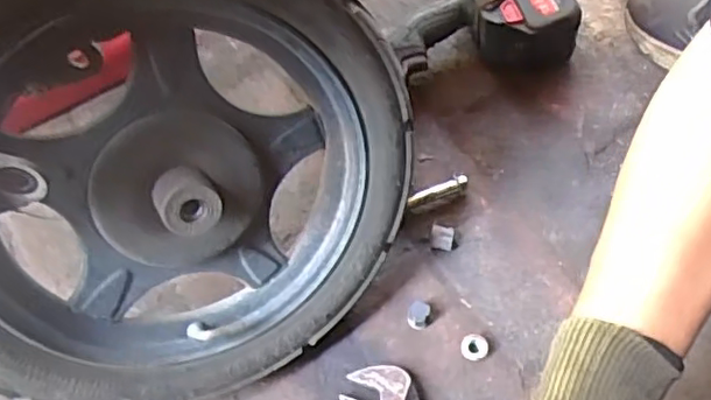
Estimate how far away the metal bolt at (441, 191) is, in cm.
66.5
